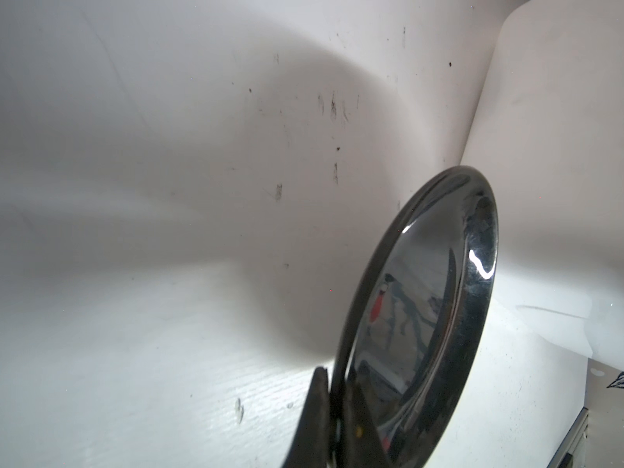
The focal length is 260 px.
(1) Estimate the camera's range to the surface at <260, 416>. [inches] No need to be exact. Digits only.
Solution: 6
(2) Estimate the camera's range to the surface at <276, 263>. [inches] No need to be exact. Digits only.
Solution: 6
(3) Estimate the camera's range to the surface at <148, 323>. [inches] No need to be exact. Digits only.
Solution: 5
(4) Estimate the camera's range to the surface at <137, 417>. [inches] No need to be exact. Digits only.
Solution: 5
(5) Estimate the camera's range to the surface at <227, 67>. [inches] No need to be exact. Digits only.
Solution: 5
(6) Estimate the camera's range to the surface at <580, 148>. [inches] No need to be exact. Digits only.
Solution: 6
